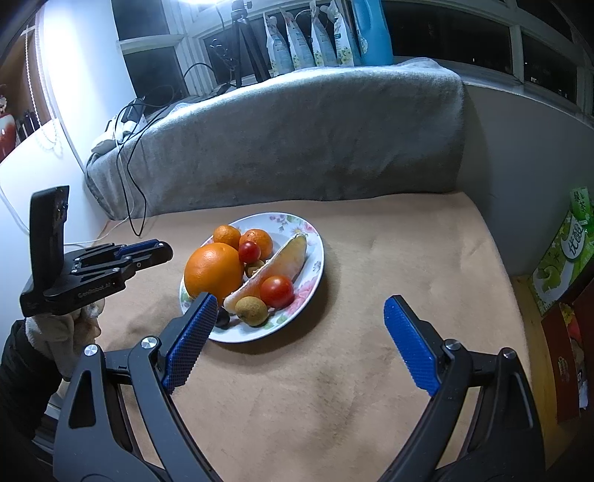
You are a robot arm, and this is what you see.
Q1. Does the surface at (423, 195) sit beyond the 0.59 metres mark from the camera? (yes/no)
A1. no

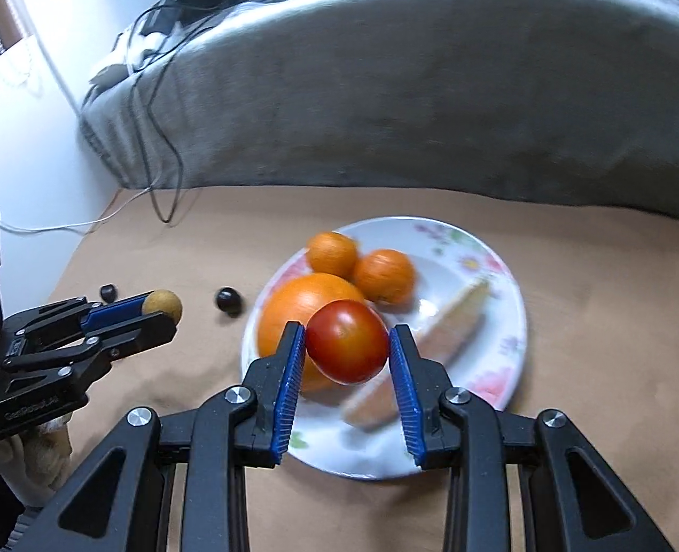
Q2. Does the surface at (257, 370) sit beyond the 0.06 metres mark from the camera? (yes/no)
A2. yes

